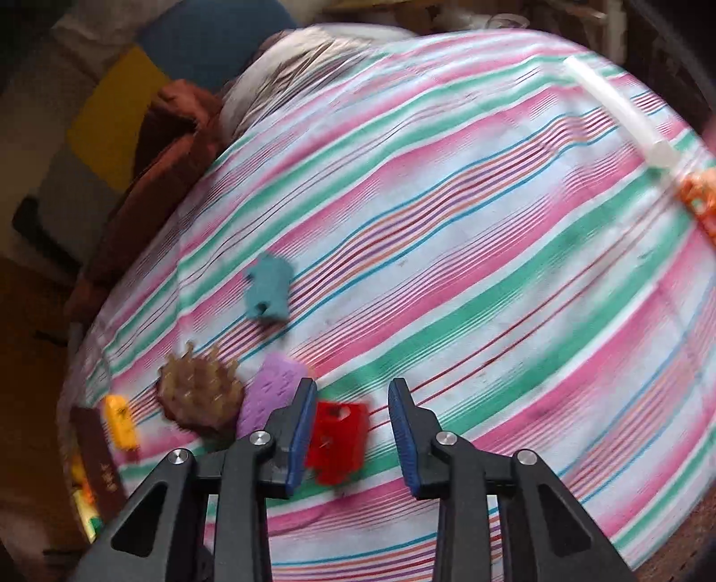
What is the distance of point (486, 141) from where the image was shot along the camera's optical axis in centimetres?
15.7

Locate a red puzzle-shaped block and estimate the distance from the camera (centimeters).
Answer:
[338,441], 12.6 centimeters

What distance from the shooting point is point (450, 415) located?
0.122 meters

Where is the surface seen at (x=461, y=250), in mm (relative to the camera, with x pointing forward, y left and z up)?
(145, -62, 35)

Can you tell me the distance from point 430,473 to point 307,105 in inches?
13.92

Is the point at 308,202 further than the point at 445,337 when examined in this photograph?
Yes

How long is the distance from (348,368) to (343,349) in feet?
0.037

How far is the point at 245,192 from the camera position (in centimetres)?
23.9

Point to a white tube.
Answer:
(618, 116)

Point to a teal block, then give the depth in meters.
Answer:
(267, 293), 0.173 meters

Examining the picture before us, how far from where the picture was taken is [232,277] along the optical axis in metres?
0.210

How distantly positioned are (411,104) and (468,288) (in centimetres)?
18.6

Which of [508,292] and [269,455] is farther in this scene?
[508,292]

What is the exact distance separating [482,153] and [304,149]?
15.9cm

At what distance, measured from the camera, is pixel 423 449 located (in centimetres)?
7.3

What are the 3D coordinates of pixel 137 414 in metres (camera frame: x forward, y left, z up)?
(0.220, 0.237, -0.113)

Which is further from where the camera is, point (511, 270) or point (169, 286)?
point (169, 286)

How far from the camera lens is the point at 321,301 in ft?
0.558

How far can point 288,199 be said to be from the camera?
21.0cm

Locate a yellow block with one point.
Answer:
(119, 421)

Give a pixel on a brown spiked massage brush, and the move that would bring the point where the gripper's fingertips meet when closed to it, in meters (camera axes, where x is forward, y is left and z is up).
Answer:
(199, 390), offset (0.010, 0.090, -0.009)

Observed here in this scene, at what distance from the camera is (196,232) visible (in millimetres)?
253
